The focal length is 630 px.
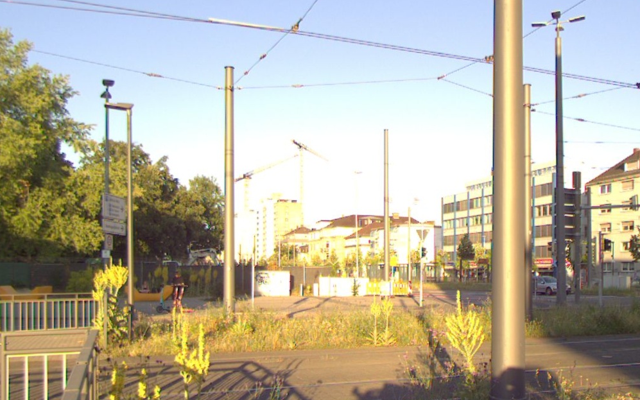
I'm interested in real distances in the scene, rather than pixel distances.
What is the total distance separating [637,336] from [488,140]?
10.4 meters

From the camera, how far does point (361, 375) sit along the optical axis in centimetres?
855

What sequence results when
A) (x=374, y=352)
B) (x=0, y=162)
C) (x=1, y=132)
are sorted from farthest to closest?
(x=0, y=162) → (x=1, y=132) → (x=374, y=352)

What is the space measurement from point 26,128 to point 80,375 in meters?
52.3

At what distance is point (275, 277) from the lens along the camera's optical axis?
47.8 meters

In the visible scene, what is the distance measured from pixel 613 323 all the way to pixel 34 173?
205 ft

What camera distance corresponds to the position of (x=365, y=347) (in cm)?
1184

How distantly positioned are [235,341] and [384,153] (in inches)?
1201

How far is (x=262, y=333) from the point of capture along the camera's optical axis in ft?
41.2

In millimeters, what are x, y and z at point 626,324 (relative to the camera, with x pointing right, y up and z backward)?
(7670, -2974, -15165)

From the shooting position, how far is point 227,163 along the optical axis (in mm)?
16154

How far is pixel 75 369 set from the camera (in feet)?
30.1

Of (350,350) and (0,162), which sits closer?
(350,350)

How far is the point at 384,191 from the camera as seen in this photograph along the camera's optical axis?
4106 centimetres

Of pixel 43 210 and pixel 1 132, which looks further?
pixel 43 210

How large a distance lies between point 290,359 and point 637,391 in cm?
526

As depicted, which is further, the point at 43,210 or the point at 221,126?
the point at 43,210

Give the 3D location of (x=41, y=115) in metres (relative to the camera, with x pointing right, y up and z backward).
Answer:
(-25.52, 7.29, -60.91)

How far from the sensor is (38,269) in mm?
45312

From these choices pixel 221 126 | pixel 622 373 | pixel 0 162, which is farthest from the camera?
pixel 0 162

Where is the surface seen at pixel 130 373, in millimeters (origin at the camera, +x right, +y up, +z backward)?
(-2716, -2405, -9061)

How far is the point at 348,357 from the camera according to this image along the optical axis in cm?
1035

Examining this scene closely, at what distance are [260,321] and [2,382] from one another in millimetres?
7431
